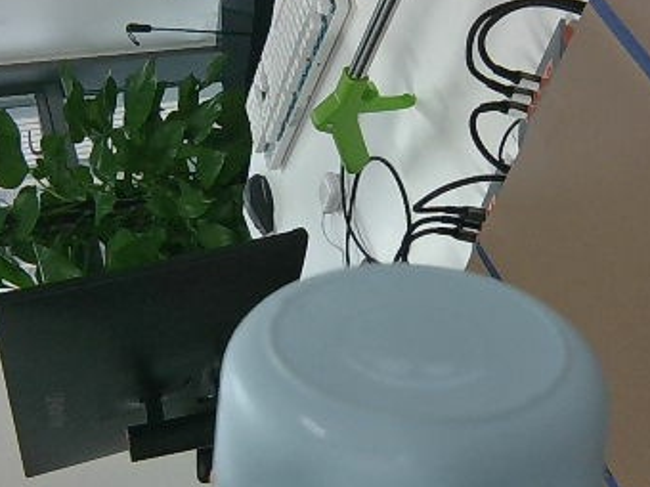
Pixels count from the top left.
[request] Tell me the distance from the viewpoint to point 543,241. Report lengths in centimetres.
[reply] Close to 62.2 cm.
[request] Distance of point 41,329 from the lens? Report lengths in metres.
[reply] Close to 0.871 m.
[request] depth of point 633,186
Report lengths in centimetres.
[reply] Roughly 52.3 cm from the viewpoint.
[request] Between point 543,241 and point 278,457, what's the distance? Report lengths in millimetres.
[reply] Around 531 mm, point to point.
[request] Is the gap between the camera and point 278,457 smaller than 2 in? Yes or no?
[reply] No.
